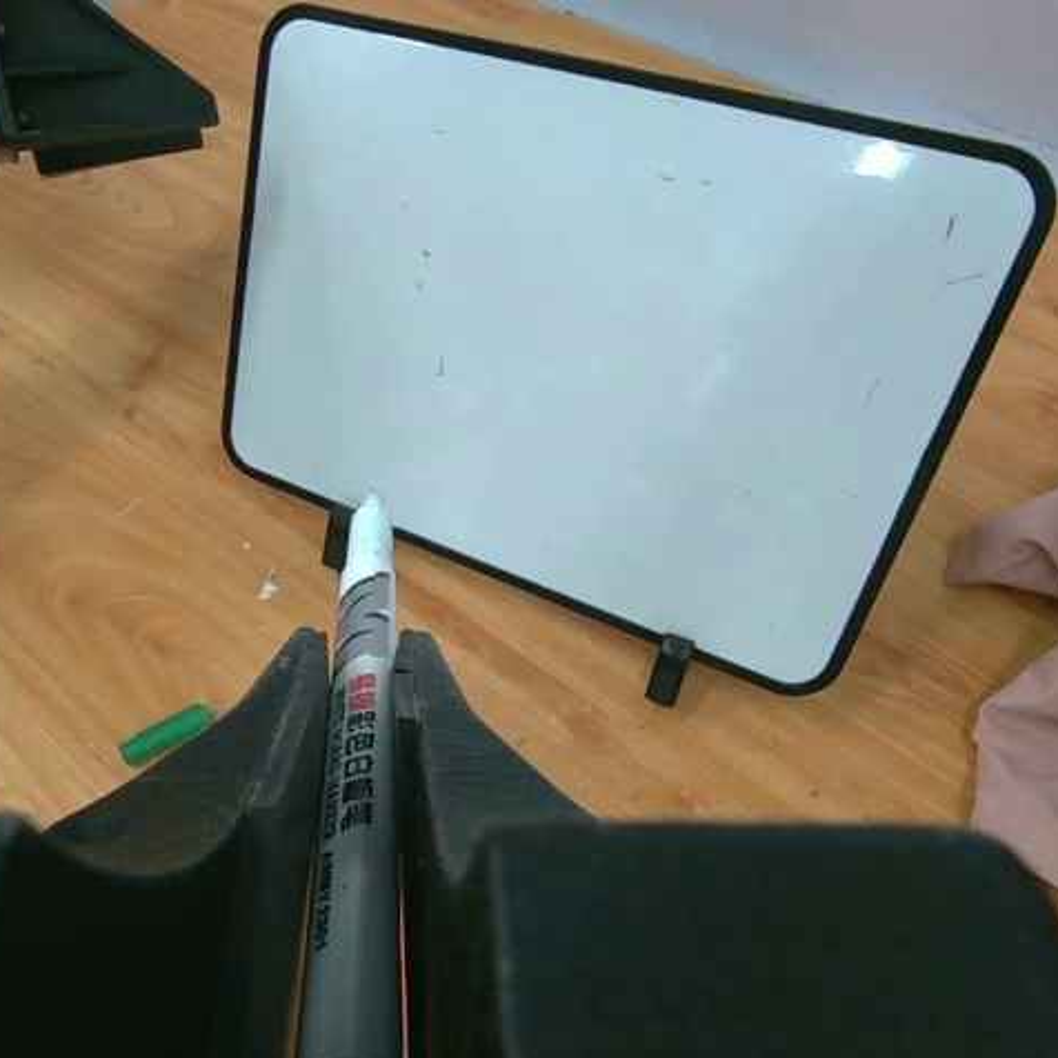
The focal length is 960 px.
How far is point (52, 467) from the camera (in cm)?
51.4
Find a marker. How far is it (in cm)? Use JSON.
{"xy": [356, 812], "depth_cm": 10.5}
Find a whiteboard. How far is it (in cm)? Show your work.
Position in the image: (625, 290)
Edges: (238, 286), (951, 429)
Apparent size = sqrt((951 - 238)^2 + (429 - 286)^2) = 727 px
Physical size: about 29.4 cm
Depth = focal length * physical size / apparent size = 960 * 29.4 / 727 = 38.8 cm
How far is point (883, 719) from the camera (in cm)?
40.2
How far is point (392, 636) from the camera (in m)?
0.149
